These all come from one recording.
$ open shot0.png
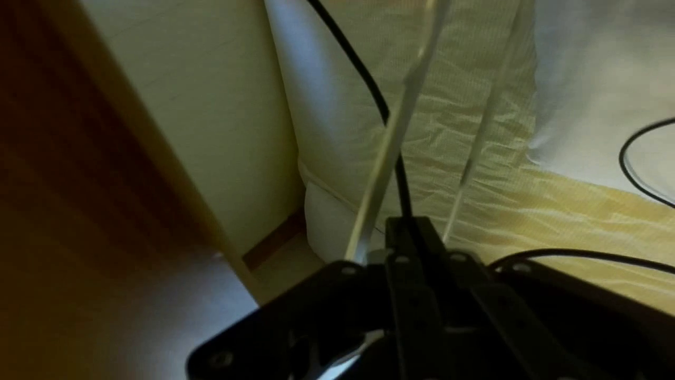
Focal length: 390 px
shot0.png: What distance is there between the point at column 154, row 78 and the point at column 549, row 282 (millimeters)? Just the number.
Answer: 1162
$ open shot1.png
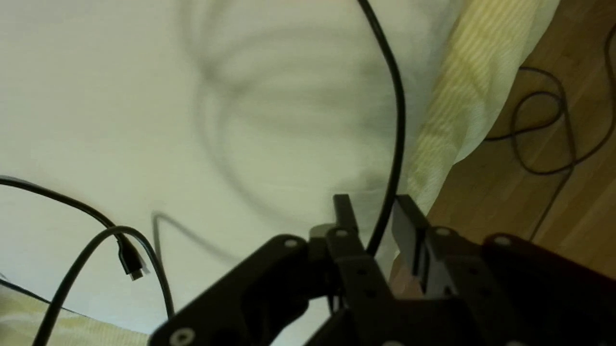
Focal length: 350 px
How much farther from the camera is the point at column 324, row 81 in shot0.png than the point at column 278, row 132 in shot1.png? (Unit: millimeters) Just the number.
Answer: 885
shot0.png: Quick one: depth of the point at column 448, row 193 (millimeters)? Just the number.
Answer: 1058
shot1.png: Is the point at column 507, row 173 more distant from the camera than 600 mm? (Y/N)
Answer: Y
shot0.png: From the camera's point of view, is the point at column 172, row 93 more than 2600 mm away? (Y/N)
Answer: N
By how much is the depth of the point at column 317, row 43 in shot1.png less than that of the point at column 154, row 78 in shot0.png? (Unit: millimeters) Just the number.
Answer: 853
